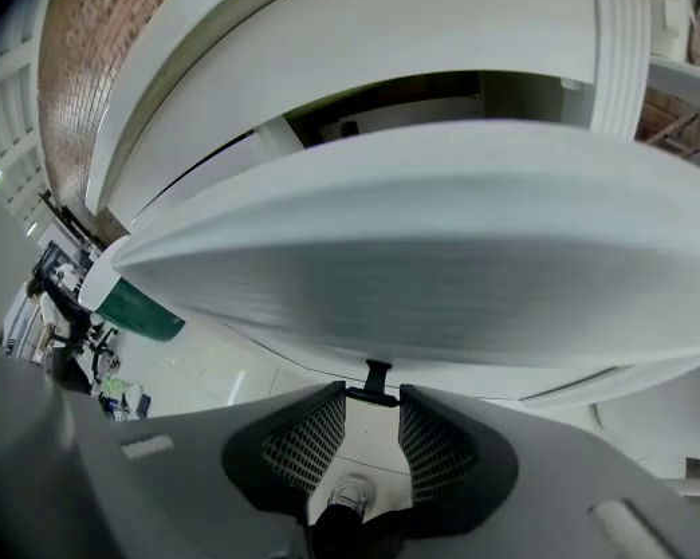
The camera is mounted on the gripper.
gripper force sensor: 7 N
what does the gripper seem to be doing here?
looks like opening or closing white furniture

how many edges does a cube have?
a cube has 12 edges.

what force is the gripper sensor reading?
the gripper force sensor reads 7 n.

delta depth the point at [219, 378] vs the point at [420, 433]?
The point at [219, 378] is farther by 68.6 centimeters.

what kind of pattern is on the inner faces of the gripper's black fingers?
a grid of small holes

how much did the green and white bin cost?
can't tell from the photo

